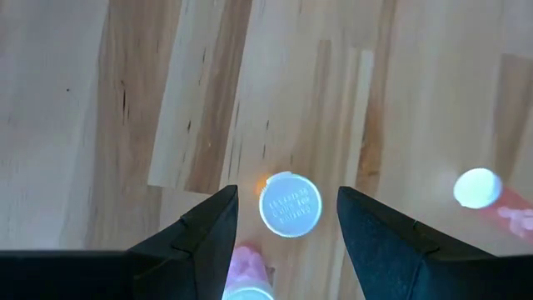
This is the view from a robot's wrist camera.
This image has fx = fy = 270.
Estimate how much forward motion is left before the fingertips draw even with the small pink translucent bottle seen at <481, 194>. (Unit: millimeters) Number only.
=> 56
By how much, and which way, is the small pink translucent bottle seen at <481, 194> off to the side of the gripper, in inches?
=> 5.0 to the right
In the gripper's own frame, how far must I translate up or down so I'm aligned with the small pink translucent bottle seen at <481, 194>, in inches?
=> 1.1 down
